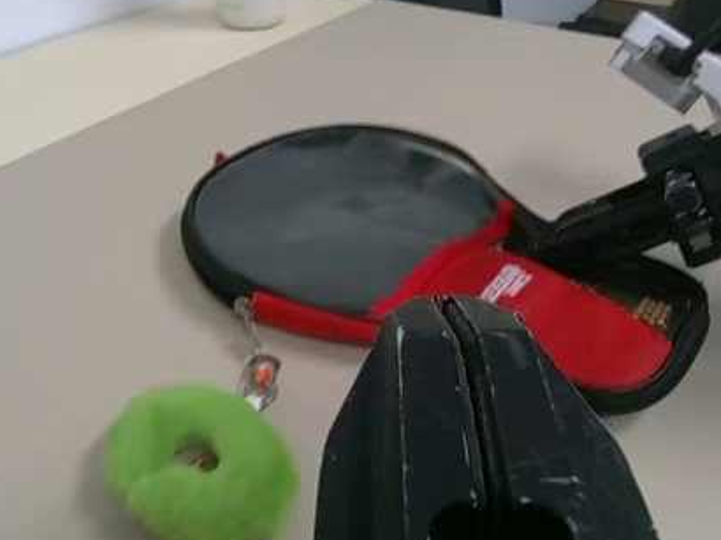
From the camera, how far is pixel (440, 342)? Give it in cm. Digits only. 7.8
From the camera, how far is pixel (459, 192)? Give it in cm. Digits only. 40.7
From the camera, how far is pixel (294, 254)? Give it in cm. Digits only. 35.4
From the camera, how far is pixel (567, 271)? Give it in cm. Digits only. 33.4
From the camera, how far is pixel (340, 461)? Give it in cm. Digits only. 7.0
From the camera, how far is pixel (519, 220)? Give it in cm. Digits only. 36.2
